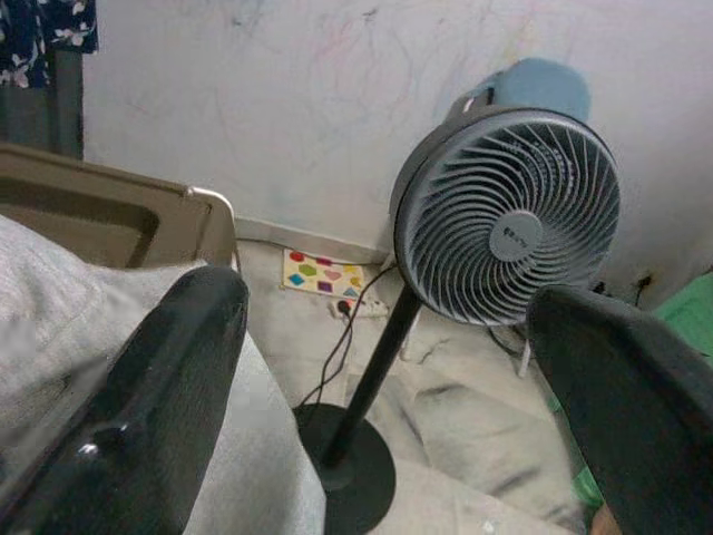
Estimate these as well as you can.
From the camera's point of view, is the spot at pixel <576, 512> more than 710 millimetres away? (yes/no)
Answer: Yes
What distance is the spot at pixel <160, 193> from the camera at in millimeters? Just the number.
Answer: 276
Give the range difference of the spot at pixel <316, 46> relative to the spot at pixel <413, 155>. (Unit: millimeters) Just the number.
Answer: 655
What's the z-distance of the spot at pixel <491, 485> from the camera in millimeters? Just the number.
Answer: 1036
Is the spot at pixel <495, 243> in excess of 1100 millimetres from the lens? (yes/no)
Answer: No
Along the viewing direction, how far away is the spot at pixel <404, 483> in millimeters? Just the number.
Answer: 964
What's the straight distance from the spot at pixel <404, 483> over to the spot at pixel <491, 485> in millimeters? Just the number.
Answer: 221
